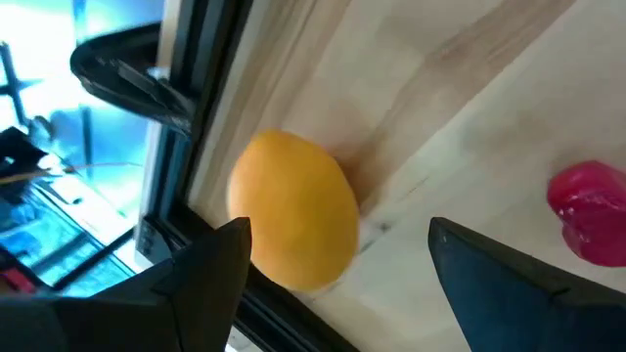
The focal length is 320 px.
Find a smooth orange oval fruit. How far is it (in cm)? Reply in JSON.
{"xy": [294, 209], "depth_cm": 12.9}
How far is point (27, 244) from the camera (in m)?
2.365
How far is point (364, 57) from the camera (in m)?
0.117
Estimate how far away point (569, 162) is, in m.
0.103
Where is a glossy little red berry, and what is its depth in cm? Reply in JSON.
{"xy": [592, 225], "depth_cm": 9.1}
